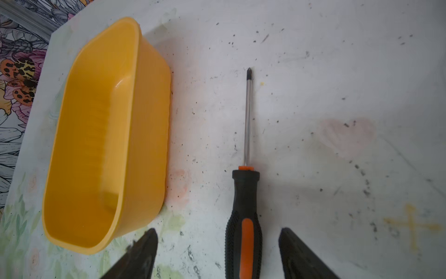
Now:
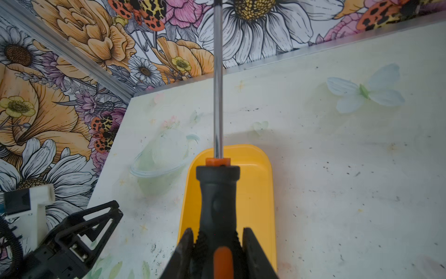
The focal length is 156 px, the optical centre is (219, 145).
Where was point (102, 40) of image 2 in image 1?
out of view
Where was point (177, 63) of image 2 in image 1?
out of view
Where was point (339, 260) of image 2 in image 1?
[233, 150]
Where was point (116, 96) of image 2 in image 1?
[33, 33]
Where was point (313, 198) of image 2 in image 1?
[214, 85]
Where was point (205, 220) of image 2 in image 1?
moved
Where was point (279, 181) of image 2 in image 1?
[181, 77]
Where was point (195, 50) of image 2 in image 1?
out of view
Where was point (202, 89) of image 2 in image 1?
out of view
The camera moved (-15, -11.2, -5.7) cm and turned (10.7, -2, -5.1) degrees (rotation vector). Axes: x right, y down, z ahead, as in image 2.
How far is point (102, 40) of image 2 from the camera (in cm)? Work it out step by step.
In image 1: out of view, so can't triangulate
Estimated depth ~ 49.8 cm
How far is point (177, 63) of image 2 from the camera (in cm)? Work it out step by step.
In image 1: out of view, so can't triangulate
Estimated depth ~ 52.5 cm
